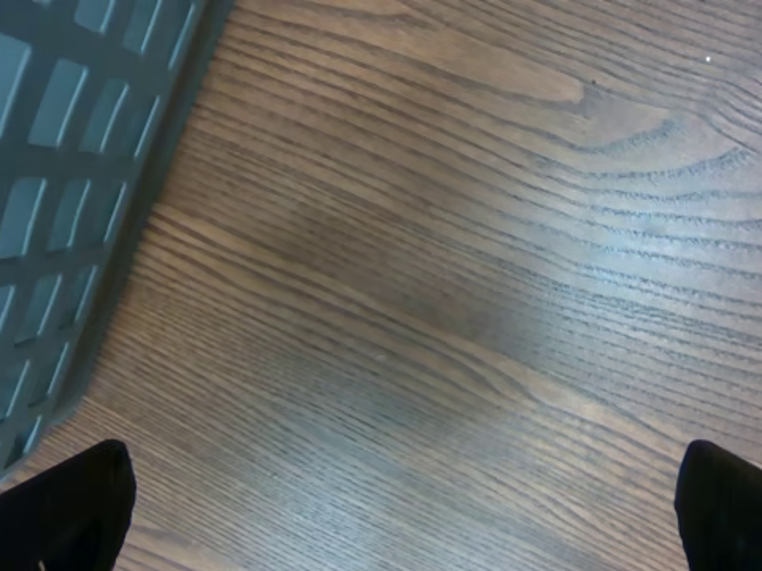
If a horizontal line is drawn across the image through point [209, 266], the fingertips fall below it.
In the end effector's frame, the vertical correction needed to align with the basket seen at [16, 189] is 1.3 inches up.
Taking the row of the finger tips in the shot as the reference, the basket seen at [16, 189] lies above it.
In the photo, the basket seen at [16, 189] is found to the left of the gripper.
